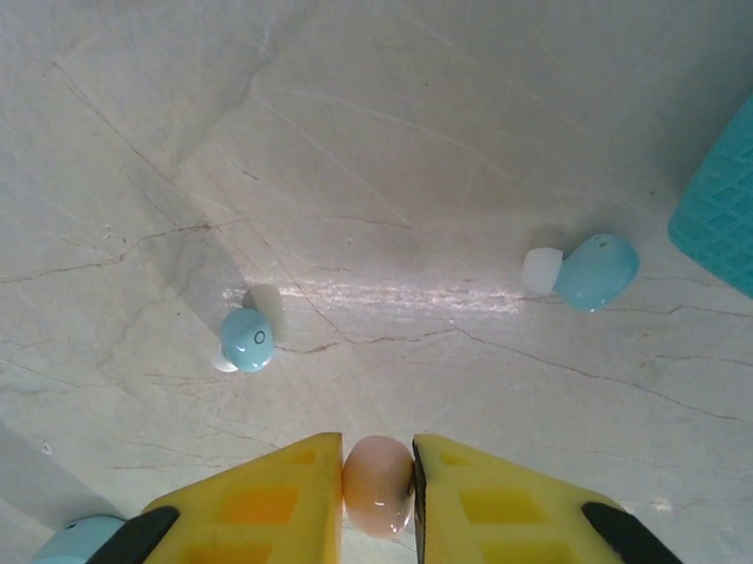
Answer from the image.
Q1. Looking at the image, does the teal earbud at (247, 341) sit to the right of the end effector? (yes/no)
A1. No

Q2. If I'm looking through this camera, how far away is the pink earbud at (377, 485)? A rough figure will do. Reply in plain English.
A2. The distance between the lens and the pink earbud at (377, 485) is 86 mm.

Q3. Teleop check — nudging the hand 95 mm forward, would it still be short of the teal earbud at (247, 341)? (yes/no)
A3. No

